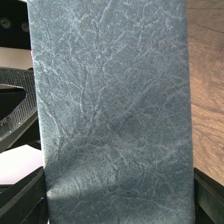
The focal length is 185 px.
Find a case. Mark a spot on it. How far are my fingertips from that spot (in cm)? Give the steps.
Where the fingertips would meet: pixel (119, 177), depth ≈ 9.5 cm
Case: pixel (112, 106), depth ≈ 7.6 cm
Forward = object depth − fingertip depth = 7.6 − 9.5 = -1.9 cm
Right of the fingertips ≈ -0.3 cm
Down from the fingertips ≈ -3.6 cm
Total distance = √(forward² + right² + down²) = √((-1.9)² + (-0.3)² + (-3.6)²) = 4.1 cm
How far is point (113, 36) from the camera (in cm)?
7.3
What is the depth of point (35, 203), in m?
0.075
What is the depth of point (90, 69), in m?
0.075
